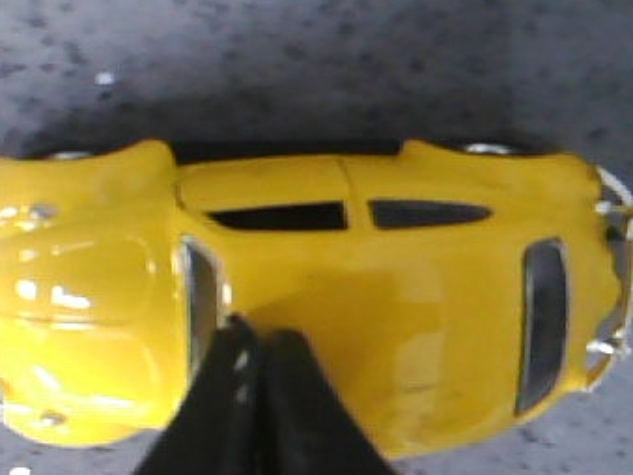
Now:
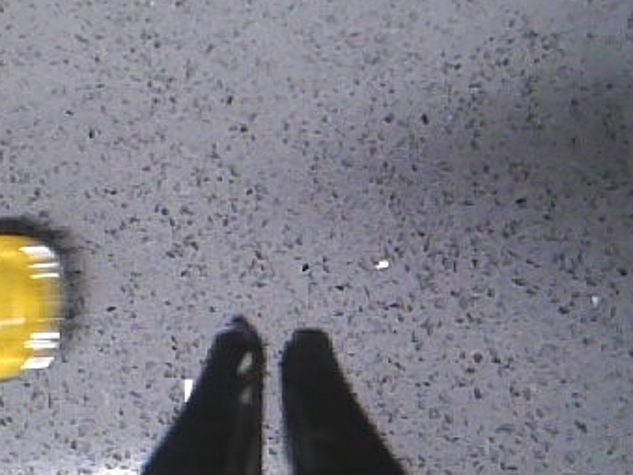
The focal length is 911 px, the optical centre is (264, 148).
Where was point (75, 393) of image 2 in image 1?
out of view
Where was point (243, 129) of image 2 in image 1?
out of view
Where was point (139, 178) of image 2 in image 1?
out of view
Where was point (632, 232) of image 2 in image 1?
out of view
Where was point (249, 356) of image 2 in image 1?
on the gripper
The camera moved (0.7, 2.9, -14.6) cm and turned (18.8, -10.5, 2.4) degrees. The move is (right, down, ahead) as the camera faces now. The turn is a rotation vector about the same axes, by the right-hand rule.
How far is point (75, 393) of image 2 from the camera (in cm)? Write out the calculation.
Same point in image 1: out of view, so can't triangulate
Depth ≈ 29.8 cm
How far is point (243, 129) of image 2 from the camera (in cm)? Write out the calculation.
Same point in image 1: out of view, so can't triangulate
Depth ≈ 30.3 cm
